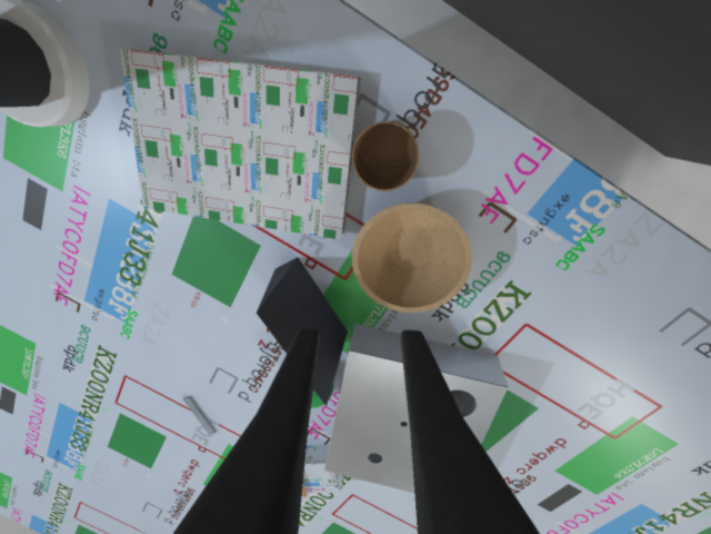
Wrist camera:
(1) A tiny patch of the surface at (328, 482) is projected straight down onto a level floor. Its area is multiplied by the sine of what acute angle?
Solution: 90°
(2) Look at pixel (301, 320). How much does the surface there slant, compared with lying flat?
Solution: 90°
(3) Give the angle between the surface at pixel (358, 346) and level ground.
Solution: 89°
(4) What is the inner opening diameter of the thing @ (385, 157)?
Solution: 1.8 inches
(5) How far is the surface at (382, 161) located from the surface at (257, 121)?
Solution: 4.0 inches
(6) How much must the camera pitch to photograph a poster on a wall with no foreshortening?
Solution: 64°
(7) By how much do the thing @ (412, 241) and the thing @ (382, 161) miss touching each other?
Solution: 0.5 inches
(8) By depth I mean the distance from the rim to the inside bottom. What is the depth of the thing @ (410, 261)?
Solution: 1.2 inches
